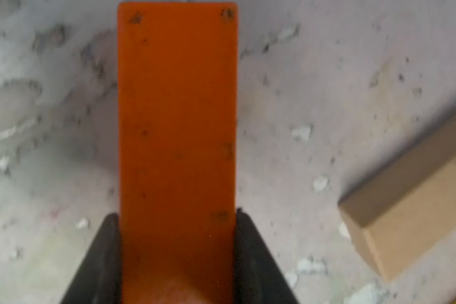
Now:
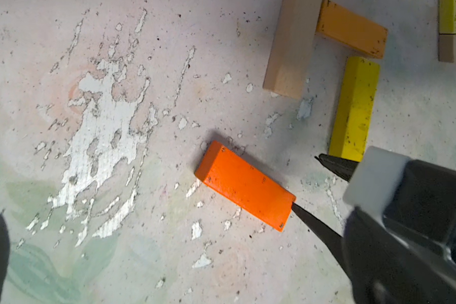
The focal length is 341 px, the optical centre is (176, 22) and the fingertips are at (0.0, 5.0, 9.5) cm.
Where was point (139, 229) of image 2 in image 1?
out of view
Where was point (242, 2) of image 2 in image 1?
[420, 39]
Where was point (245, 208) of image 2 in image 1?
out of view
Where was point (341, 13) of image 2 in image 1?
out of view
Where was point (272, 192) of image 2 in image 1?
out of view
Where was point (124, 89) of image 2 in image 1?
out of view
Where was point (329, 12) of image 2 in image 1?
out of view
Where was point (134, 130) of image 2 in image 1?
[94, 57]
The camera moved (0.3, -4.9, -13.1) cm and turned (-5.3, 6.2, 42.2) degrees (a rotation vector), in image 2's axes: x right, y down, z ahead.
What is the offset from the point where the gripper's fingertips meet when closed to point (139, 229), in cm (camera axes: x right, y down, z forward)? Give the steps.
Match in image 1: out of view, so can't triangulate
Estimated depth ≈ 23.5 cm
Right of the camera ≈ -2.5 cm
Down from the camera ≈ 13.2 cm
From the fingertips = (right, down, depth) − fingertips = (-2.5, 13.2, 23.5) − (0.0, 5.0, 9.5) = (-2.5, 8.2, 14.0) cm
If I closed now, would that point be between the fingertips? no
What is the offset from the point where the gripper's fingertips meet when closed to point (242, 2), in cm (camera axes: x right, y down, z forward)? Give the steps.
Match in image 1: (420, 39)
Lens distortion: small
Corrected for the turn = (420, 39) rotated by (5.3, -6.2, -42.2) degrees = (316, -139)
Parallax in y = -139 − 2 = -141 px
Pixels from centre = -139 − 22 = -161 px
Depth = (focal length × move down − pixels from centre × move ahead) ÷ parallax = (341 × (-4.9) − (-161) × (-13.1)) ÷ (-141) = (-1670.9 − 2109.1) ÷ (-141) = -3780 ÷ (-141) = 26.8 cm
Right of the camera = (x − centre x) × depth ÷ focal length = (242 − 176) × 26.8 ÷ 341 = 5.2 cm
Down from the camera = (y − centre y) × depth ÷ focal length = (2 − 22) × 26.8 ÷ 341 = -1.6 cm
From the fingertips = (right, down, depth) − fingertips = (5.2, -1.6, 26.8) − (0.0, 5.0, 9.5) = (5.2, -6.6, 17.3) cm
If I closed now, would that point be between the fingertips? no
